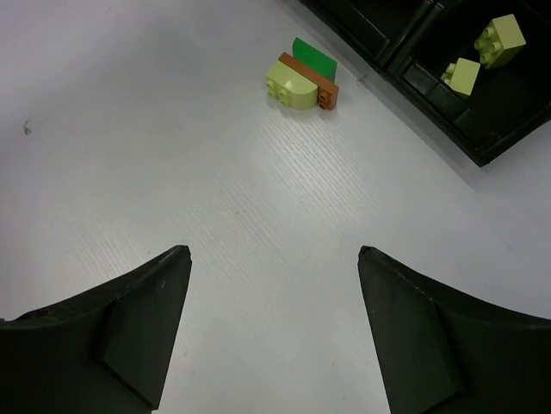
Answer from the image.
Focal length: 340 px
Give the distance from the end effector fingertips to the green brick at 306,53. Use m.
roughly 0.231 m

